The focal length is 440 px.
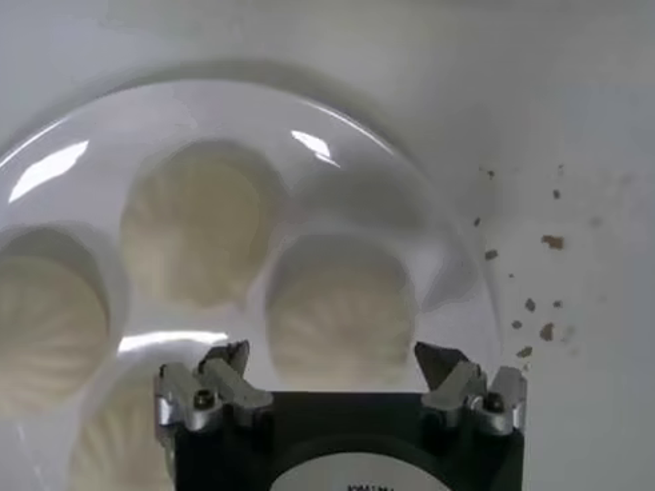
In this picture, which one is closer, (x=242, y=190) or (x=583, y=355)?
(x=242, y=190)

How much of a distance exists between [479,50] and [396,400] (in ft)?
0.725

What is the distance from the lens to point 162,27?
25.6 cm

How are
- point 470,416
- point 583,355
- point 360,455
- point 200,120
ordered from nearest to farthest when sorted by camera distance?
1. point 360,455
2. point 470,416
3. point 200,120
4. point 583,355

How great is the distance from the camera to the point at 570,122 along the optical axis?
10.99 inches

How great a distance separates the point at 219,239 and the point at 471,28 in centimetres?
20.0

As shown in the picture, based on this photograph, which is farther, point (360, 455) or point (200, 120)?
point (200, 120)

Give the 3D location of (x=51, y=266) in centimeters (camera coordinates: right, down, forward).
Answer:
(-14.1, 1.1, 22.0)

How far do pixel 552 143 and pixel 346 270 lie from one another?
15.4 cm

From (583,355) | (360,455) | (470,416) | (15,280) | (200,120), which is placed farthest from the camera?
(583,355)

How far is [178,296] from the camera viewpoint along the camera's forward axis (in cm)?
23.1

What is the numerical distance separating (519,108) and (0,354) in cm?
30.6

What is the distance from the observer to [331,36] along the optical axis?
26.6cm

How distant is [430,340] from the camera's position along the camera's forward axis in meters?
0.256

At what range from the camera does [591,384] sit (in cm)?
27.7

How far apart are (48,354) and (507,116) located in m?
0.283

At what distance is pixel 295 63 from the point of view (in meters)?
0.263

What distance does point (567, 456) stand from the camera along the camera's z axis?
27.5 centimetres

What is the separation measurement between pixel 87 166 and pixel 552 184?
0.889 feet

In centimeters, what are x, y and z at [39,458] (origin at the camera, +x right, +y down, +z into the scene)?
(-15.6, 11.5, 23.1)

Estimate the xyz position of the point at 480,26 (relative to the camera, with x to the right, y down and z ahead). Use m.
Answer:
(0.094, -0.135, 0.275)

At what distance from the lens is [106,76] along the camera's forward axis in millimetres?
252

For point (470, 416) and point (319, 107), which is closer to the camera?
point (470, 416)
